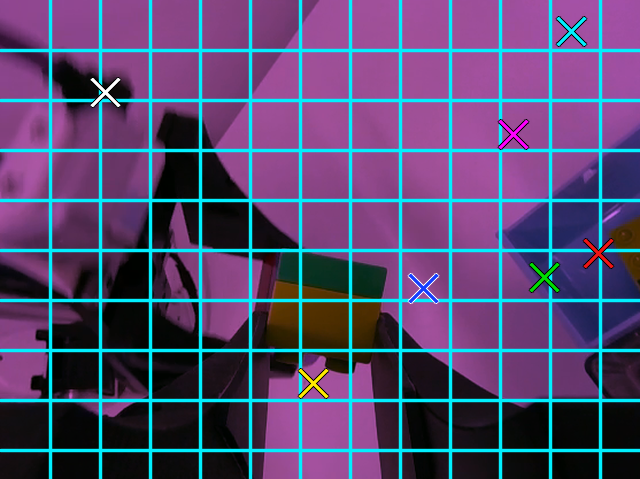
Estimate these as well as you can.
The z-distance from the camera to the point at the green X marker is 23.9cm.
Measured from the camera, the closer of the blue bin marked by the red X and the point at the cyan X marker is the blue bin marked by the red X.
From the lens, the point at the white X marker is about 13.8cm away.
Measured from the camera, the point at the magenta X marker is 33.2cm away.
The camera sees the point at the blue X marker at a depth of 35.4cm.
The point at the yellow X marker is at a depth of 41.1cm.
